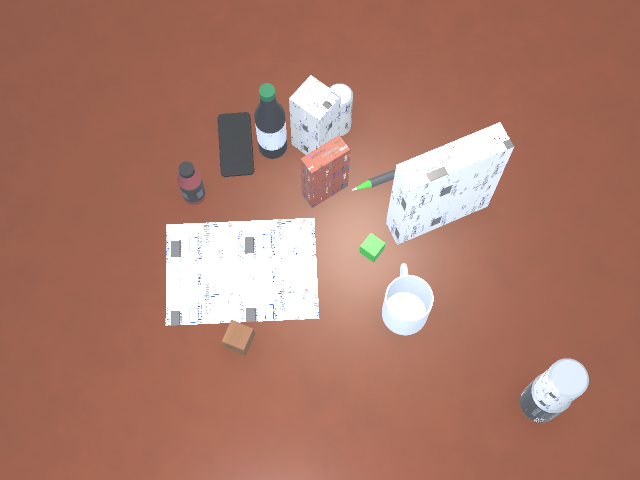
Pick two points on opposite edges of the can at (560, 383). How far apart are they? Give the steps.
Physical size ≈ 6.3 cm
Opposite edges: (547, 369), (574, 399)
Apparent size = √((574 − 547)² + (399 − 369)²) = 40 px
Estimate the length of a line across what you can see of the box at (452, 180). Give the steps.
Physical size ≈ 24.7 cm
Opposite edges: (388, 208), (509, 157)
Apparent size = √((509 − 388)² + (208 − 157)²) = 131 px
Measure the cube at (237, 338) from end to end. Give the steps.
Physical size ≈ 5.2 cm
Opposite edges: (232, 350), (243, 325)
Apparent size = √((243 − 232)² + (350 − 325)²) = 27 px
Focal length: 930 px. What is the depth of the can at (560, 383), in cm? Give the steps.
Depth = focal length × physical size / apparent size = 930 × 6.3 / 40 = 146.5 cm
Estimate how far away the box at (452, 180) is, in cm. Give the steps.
Depth = focal length × physical size / apparent size = 930 × 24.7 / 131 = 175.4 cm
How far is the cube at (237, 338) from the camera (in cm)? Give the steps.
Depth = focal length × physical size / apparent size = 930 × 5.2 / 27 = 179.1 cm
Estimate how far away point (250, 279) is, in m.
1.829
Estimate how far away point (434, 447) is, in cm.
171.6
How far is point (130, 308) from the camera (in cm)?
180.8
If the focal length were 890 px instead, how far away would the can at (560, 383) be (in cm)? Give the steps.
Depth = focal length × physical size / apparent size = 890 × 6.3 / 40 = 140.2 cm
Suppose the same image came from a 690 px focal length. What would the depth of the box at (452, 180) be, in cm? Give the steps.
Depth = focal length × physical size / apparent size = 690 × 24.7 / 131 = 130.1 cm
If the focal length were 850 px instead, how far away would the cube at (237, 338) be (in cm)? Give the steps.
Depth = focal length × physical size / apparent size = 850 × 5.2 / 27 = 163.7 cm
